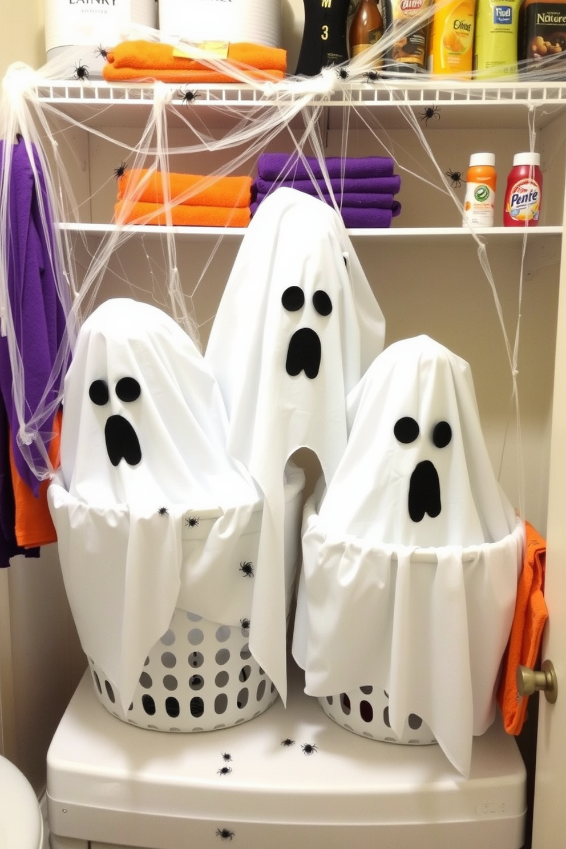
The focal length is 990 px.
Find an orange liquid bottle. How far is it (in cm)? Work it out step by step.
Pixel: (480, 190)
Endpoints: (478, 226), (482, 154)
Apparent span = √((482 − 478)² + (226 − 154)²) = 72 px
Physical span ≈ 15.9 cm
Depth = focal length × physical span ÷ apparent span = 990 × 15.9 ÷ 72 = 218.6 cm
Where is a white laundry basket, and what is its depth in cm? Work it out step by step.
Pixel: (205, 650)
Endpoints: (160, 728), (302, 471)
Apparent span = √((302 − 160)² + (728 − 471)²) = 294 px
Physical span ≈ 61.5 cm
Depth = focal length × physical span ÷ apparent span = 990 × 61.5 ÷ 294 = 207.1 cm
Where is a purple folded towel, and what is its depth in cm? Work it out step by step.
Pixel: (335, 184)
Endpoints: (252, 186), (400, 184)
Apparent span = √((400 − 252)² + (186 − 184)²) = 148 px
Physical span ≈ 32.9 cm
Depth = focal length × physical span ÷ apparent span = 990 × 32.9 ÷ 148 = 220.1 cm
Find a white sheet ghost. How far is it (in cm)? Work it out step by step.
Pixel: (289, 371)
Endpoints: (281, 694), (302, 193)
Apparent span = √((302 − 281)² + (694 − 193)²) = 501 px
Physical span ≈ 102.5 cm
Depth = focal length × physical span ÷ apparent span = 990 × 102.5 ÷ 501 = 202.5 cm
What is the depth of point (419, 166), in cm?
241.2
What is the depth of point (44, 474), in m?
2.071
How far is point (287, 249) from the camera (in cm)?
201.4
